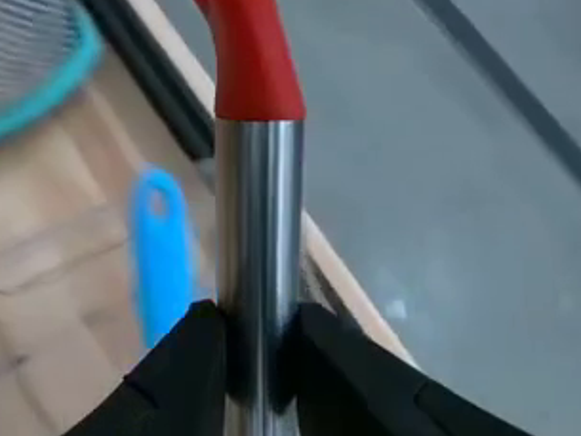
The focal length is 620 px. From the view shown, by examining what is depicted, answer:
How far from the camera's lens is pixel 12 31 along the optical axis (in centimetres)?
27.1

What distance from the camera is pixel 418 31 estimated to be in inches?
59.35

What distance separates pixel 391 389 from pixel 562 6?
1807 mm

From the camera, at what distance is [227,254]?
0.098m

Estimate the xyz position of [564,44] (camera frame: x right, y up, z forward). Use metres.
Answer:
(0.664, 0.423, 1.611)

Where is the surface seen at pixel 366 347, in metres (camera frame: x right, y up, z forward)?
(0.010, -0.018, 0.089)

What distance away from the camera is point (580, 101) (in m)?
1.547

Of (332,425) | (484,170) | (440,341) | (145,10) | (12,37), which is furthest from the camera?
(484,170)

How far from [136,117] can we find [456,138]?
45.15 inches

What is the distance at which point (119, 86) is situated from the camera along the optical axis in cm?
36.9

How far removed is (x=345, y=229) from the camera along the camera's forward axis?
4.127 feet

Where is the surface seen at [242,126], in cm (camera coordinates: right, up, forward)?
(-0.7, 1.4, 9.5)

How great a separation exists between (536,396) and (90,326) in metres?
1.111

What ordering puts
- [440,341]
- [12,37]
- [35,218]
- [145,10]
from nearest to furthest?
1. [12,37]
2. [35,218]
3. [145,10]
4. [440,341]

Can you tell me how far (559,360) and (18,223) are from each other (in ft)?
3.904

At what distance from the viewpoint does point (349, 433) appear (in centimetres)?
7.8

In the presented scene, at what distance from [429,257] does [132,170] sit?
100.4cm

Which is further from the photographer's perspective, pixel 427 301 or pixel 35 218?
pixel 427 301

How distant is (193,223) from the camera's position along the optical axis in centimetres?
34.9

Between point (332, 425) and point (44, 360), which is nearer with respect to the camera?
point (332, 425)

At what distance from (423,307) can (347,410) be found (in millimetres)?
1194

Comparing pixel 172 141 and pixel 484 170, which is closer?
pixel 172 141

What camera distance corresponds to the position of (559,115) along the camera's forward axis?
1514 mm
